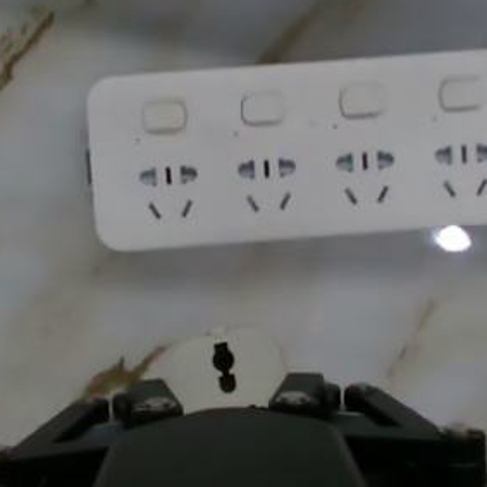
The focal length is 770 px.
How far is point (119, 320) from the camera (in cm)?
36.1
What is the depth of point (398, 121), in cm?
32.8
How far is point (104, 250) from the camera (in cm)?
36.0
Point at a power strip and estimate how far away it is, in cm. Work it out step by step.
Pixel: (420, 141)
Edge pixels: (329, 62), (342, 232)
Apparent size = sqrt((342 - 329)^2 + (232 - 62)^2) = 170 px
Physical size: about 7.2 cm
Distance from the camera = focal length * physical size / apparent size = 770 * 7.2 / 170 = 32.6 cm
